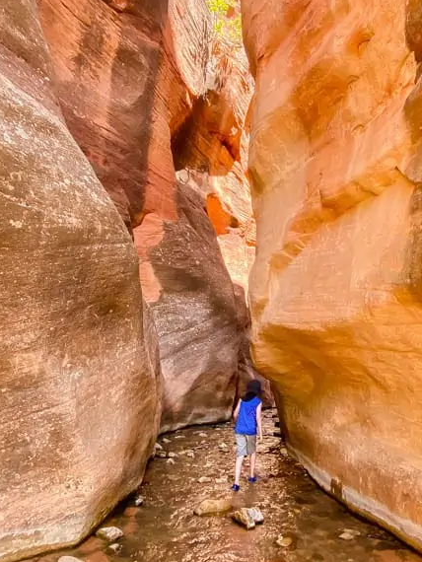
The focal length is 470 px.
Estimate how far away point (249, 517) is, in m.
4.48
